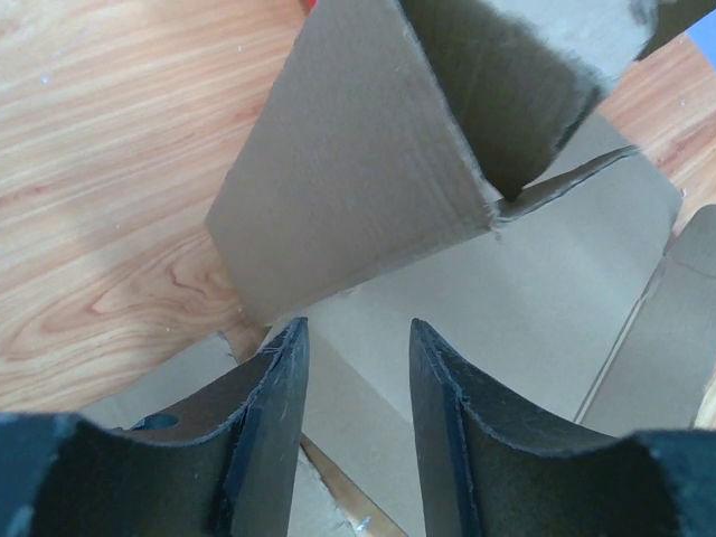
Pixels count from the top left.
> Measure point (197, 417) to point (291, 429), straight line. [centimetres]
4.3 centimetres
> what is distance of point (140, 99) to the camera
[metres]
0.275 metres
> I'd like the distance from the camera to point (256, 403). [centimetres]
8.5 centimetres
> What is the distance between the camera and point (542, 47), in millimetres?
92 millimetres
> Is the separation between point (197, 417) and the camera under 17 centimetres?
yep
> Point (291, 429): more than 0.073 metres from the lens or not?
yep
